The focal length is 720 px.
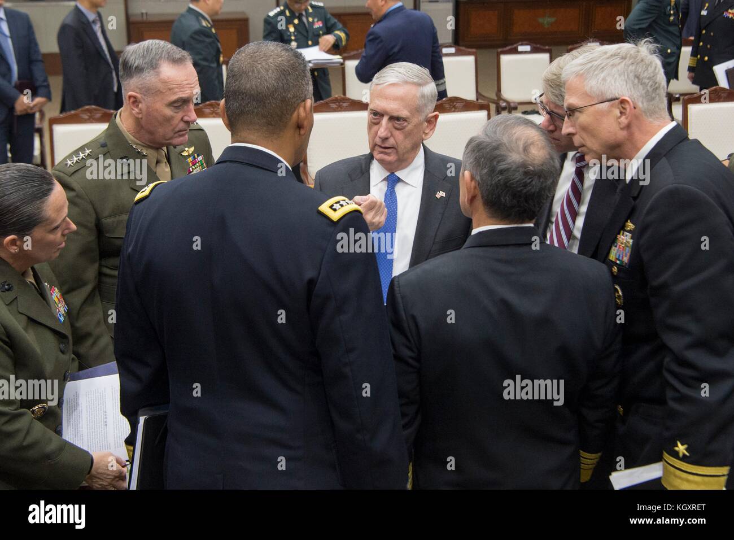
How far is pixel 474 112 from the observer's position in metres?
4.24

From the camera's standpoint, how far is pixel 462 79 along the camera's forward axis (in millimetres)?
6273

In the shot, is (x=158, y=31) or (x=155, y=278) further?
(x=158, y=31)

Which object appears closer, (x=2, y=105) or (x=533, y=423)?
(x=533, y=423)

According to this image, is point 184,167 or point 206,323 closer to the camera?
point 206,323

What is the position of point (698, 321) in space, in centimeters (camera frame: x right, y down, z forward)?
(68, 10, 148)

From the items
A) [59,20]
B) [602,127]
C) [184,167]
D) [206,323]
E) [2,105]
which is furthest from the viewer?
[59,20]

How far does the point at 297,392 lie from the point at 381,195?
3.38 feet

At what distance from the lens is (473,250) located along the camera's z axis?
1511mm

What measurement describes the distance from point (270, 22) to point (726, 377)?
17.3ft

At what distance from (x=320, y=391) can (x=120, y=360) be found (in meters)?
0.49

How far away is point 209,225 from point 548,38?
34.7ft

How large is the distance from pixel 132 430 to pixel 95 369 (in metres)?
0.54

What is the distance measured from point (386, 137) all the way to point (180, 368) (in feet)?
3.48

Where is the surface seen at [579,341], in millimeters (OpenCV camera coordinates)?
(440, 148, 1499)

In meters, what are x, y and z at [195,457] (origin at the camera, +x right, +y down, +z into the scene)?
(-0.35, 0.38, 1.46)

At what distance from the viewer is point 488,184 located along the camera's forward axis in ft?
4.90

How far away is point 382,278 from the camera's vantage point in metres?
2.25

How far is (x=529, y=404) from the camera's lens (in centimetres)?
151

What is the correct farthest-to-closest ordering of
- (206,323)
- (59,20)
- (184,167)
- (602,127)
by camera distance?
(59,20)
(184,167)
(602,127)
(206,323)

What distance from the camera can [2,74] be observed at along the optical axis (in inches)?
212

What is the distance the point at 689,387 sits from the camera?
1502 mm

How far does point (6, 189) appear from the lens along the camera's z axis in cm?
190
